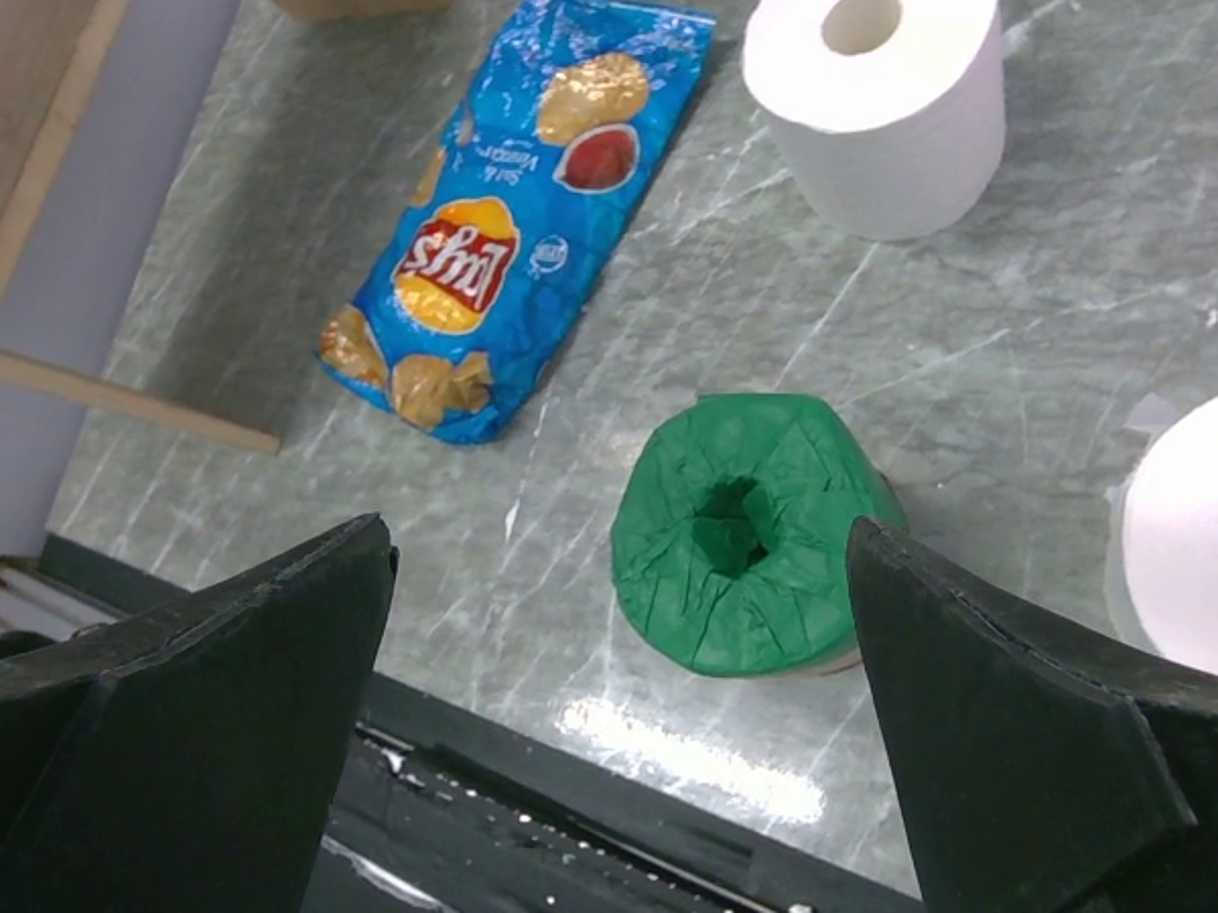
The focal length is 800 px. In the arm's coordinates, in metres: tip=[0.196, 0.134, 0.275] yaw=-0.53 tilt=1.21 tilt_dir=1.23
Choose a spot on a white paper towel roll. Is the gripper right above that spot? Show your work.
White paper towel roll: pixel (869, 55)
Going straight down, the gripper lands at: (835, 604)
Gap right in the image ≈ 0.029 m
Gap up in the image ≈ 0.233 m
Image right, in the arm's axes = (cos(yaw), sin(yaw)) = (cos(-0.53), sin(-0.53)) = (0.863, -0.506)
Image up, in the arm's axes = (-sin(yaw), cos(yaw)) = (0.506, 0.863)
Move = gap right × image right + gap up × image up = 0.029 × (0.863, -0.506) + 0.233 × (0.506, 0.863) = (0.143, 0.186) m
Target = tip + move = (0.196, 0.134) + (0.143, 0.186) = (0.339, 0.320) m
Length of the move = √(0.143² + 0.186²) = 0.235 m
Lined up (within 0.02 m)? 0.235 ≥ 0.02, so no
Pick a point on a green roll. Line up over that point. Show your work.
Green roll: pixel (743, 498)
Going straight down, the gripper lands at: (835, 604)
Gap right in the image ≈ -0.037 m
Gap up in the image ≈ 0.044 m
Image right, in the arm's axes = (cos(yaw), sin(yaw)) = (cos(-0.53), sin(-0.53)) = (0.863, -0.506)
Image up, in the arm's axes = (-sin(yaw), cos(yaw)) = (0.506, 0.863)
Move = gap right × image right + gap up × image up = -0.037 × (0.863, -0.506) + 0.044 × (0.506, 0.863) = (-0.010, 0.057) m
Target = tip + move = (0.196, 0.134) + (-0.010, 0.057) = (0.186, 0.191) m
Length of the move = √((-0.010)² + 0.057²) = 0.058 m
Lined up to begin with (within 0.02 m)? 0.058 ≥ 0.02, so no
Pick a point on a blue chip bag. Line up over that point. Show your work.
Blue chip bag: pixel (555, 138)
Going straight down, the gripper lands at: (835, 604)
Gap right in the image ≈ -0.187 m
Gap up in the image ≈ 0.315 m
Image right, in the arm's axes = (cos(yaw), sin(yaw)) = (cos(-0.53), sin(-0.53)) = (0.863, -0.506)
Image up, in the arm's axes = (-sin(yaw), cos(yaw)) = (0.506, 0.863)
Move = gap right × image right + gap up × image up = -0.187 × (0.863, -0.506) + 0.315 × (0.506, 0.863) = (-0.002, 0.366) m
Target = tip + move = (0.196, 0.134) + (-0.002, 0.366) = (0.194, 0.500) m
Length of the move = √((-0.002)² + 0.366²) = 0.366 m
Lined up to begin with (within 0.02 m)? 0.366 ≥ 0.02, so no
